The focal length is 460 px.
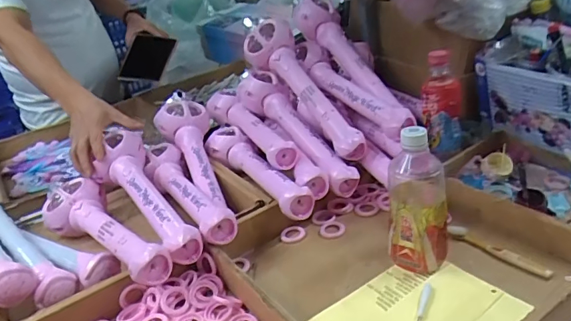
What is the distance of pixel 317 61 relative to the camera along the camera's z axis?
879 millimetres

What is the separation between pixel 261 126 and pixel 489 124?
0.415 meters

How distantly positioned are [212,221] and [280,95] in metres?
0.327

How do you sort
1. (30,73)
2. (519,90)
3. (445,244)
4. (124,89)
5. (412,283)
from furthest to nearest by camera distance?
1. (124,89)
2. (30,73)
3. (519,90)
4. (445,244)
5. (412,283)

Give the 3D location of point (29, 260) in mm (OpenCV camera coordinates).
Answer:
(-361, 141, 655)

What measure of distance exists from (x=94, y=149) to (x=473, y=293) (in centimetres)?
60.4

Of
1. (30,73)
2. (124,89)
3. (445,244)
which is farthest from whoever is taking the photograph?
(124,89)

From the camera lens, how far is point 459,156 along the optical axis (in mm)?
752

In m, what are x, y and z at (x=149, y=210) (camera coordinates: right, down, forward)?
(-0.191, 0.071, 0.646)

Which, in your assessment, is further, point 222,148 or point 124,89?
point 124,89

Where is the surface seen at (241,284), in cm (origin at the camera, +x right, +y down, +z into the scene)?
(-5.3, 14.9, 55.4)

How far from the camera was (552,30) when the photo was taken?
2.231ft

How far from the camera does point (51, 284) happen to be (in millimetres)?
598

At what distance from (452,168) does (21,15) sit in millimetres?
849

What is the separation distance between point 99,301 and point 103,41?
828mm

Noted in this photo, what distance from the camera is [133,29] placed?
1.304 m

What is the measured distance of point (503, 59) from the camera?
0.745 meters

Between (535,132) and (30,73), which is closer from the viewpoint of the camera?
(535,132)

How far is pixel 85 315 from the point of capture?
0.574 m

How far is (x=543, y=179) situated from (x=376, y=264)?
1.087 feet

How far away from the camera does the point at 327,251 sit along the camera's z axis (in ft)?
2.124

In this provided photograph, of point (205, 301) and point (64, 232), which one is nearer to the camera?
point (205, 301)

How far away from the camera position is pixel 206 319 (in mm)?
558
